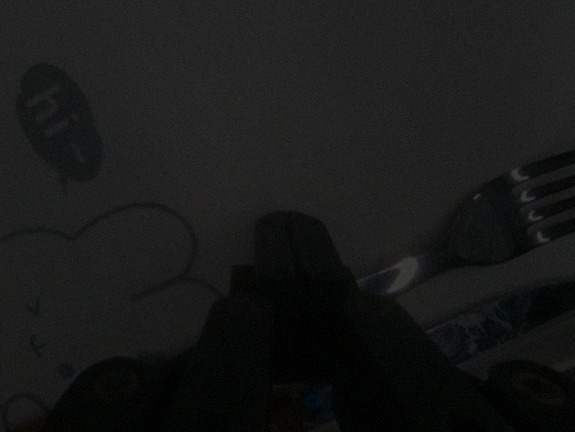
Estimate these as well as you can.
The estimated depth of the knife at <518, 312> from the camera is 12.3 centimetres.
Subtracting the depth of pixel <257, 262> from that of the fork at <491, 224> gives 4.3 centimetres.
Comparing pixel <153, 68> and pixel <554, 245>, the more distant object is pixel <554, 245>.
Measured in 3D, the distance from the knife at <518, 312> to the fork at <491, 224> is 2.8 centimetres.
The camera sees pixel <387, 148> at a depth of 11.3 centimetres.
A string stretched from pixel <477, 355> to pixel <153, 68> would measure 12.2 centimetres.
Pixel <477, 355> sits 12.0 centimetres from the camera.
